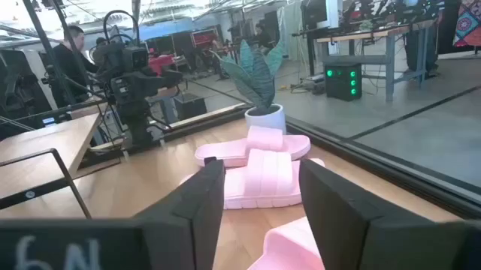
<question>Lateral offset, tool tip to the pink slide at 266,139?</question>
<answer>41 mm right</answer>
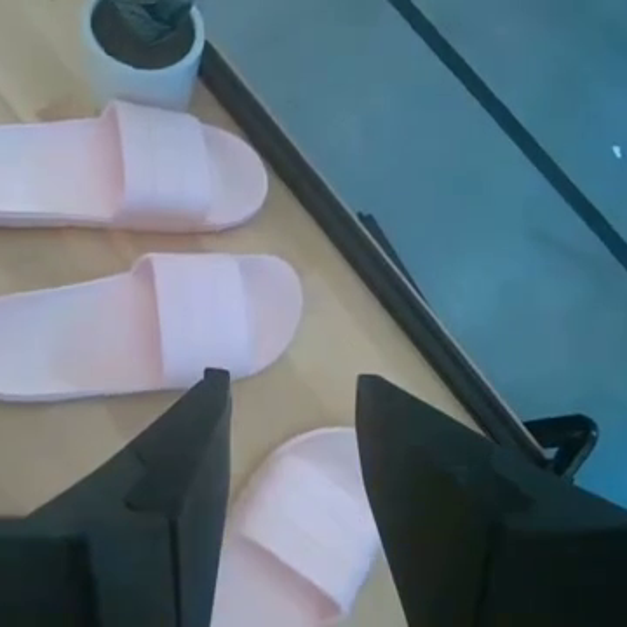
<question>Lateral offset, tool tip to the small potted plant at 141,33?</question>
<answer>86 mm left</answer>
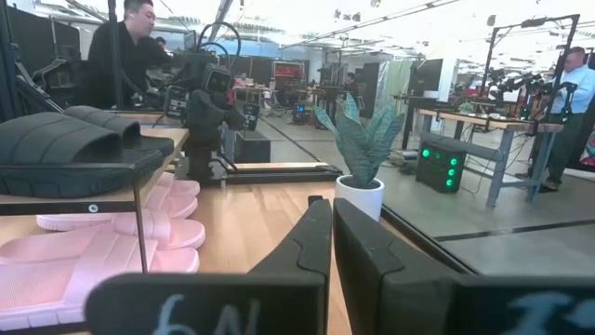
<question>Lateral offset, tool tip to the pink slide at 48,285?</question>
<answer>290 mm left</answer>
